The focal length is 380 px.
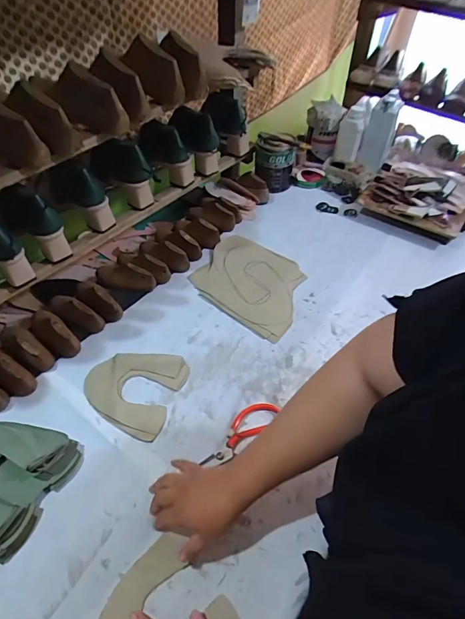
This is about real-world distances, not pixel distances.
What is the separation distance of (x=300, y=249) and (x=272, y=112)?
1.06 meters

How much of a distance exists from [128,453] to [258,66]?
34.60 inches

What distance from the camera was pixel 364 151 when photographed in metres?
1.19

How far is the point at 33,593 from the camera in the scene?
0.48 m

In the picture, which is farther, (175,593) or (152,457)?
(152,457)

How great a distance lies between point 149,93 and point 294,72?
1009mm

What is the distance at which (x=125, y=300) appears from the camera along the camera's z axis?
0.82m

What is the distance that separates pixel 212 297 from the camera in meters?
0.82

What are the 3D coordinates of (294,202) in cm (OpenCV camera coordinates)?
(17.4, -30.1, 106.8)

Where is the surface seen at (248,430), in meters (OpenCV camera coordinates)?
(0.027, 0.206, 0.630)

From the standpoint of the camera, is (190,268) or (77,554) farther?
(190,268)

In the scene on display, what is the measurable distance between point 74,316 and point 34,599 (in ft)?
1.51

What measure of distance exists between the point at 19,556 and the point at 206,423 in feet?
1.04

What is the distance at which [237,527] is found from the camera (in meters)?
0.54

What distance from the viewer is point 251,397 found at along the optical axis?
674mm

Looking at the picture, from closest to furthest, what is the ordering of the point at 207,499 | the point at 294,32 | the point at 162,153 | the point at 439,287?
the point at 439,287 → the point at 207,499 → the point at 162,153 → the point at 294,32

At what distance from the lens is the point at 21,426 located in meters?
0.60

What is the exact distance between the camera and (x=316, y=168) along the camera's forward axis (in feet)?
3.81

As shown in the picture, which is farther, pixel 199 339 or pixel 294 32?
pixel 294 32

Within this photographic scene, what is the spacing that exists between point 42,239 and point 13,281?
94 millimetres

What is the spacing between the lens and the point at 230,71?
80.3 cm

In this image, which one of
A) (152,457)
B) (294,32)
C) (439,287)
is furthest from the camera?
(294,32)

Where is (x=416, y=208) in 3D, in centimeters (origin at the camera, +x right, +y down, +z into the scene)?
(46.5, -25.5, 95.4)
